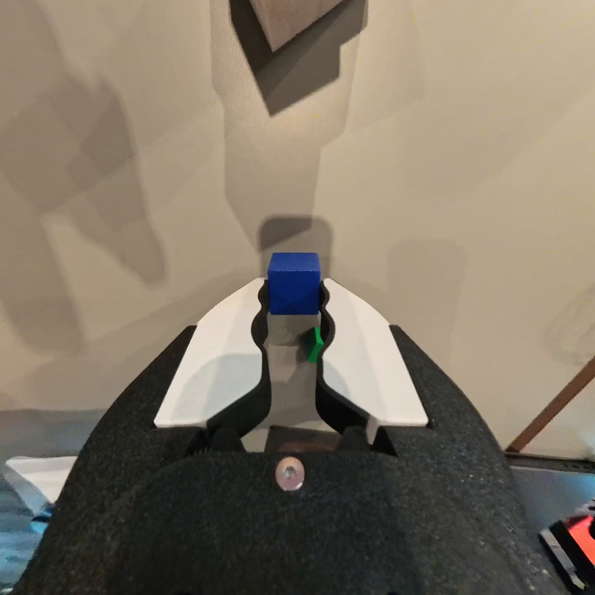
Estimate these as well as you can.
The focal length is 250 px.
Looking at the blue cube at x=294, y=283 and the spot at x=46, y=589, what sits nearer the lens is the spot at x=46, y=589.
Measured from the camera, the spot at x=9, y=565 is 235.3 centimeters away.
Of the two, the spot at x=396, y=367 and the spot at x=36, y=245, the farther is the spot at x=36, y=245.
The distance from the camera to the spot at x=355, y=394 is 6.9 centimeters.
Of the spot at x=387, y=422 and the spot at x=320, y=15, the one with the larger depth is the spot at x=320, y=15.
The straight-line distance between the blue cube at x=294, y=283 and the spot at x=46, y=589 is 10.3 centimeters.
